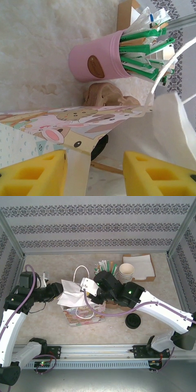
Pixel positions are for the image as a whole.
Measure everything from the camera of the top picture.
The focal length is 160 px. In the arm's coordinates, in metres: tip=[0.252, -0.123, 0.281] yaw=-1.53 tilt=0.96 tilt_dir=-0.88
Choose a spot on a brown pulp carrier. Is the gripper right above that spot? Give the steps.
Brown pulp carrier: at (105, 94)
Spot straight below the gripper: (3, 132)
Error right in the picture ≈ 0.253 m
Error up in the picture ≈ 0.065 m
Picture right, in the arm's axes = (cos(yaw), sin(yaw)) = (cos(-1.53), sin(-1.53)) = (0.041, -0.999)
Picture up, in the arm's axes = (-sin(yaw), cos(yaw)) = (0.999, 0.041)
Move = error right × picture right + error up × picture up = 0.253 × (0.041, -0.999) + 0.065 × (0.999, 0.041) = (0.075, -0.250) m
Goal = tip + move = (0.252, -0.123) + (0.075, -0.250) = (0.327, -0.373) m
Distance to move = √(0.075² + (-0.250)²) = 0.261 m
Lined up (within 0.02 m)? 0.261 ≥ 0.02, so no
